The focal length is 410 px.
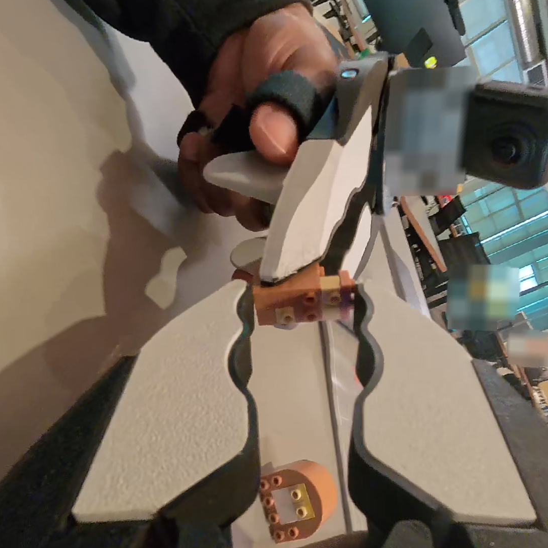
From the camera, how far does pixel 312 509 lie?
6.94 inches

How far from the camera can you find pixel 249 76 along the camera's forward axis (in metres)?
0.217

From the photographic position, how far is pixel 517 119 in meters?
0.191

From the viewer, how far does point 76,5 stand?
25.9cm

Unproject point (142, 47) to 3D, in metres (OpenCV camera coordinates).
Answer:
(-0.085, -0.148, 0.299)

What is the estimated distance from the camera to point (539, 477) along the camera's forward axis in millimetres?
62

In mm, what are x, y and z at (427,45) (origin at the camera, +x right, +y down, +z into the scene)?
(1238, -1775, 3328)

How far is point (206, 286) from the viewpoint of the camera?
234 mm

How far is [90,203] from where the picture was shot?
19.3 centimetres

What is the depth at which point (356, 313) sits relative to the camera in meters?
0.119

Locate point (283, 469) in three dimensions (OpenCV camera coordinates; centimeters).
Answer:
(0.6, 9.5, 18.6)

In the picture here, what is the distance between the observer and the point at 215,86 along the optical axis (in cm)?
24.0

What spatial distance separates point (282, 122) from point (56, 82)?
124 millimetres
